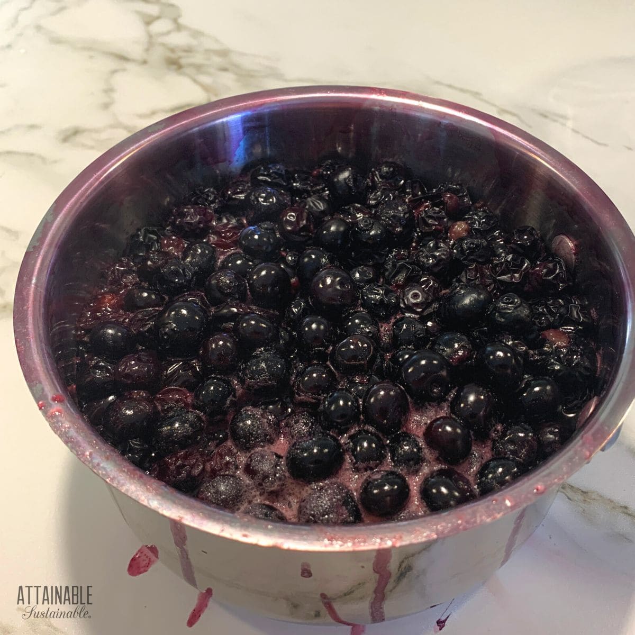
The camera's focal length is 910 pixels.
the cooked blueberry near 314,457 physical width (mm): 16
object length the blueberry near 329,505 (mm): 16
